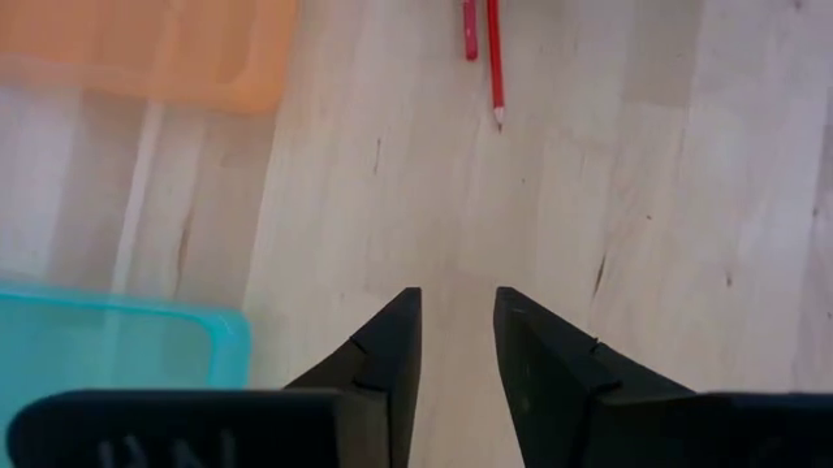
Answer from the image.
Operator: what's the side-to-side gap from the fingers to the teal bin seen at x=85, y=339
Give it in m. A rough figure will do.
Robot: left by 0.24 metres
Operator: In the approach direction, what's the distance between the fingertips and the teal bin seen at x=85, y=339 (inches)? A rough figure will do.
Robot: approximately 6 inches
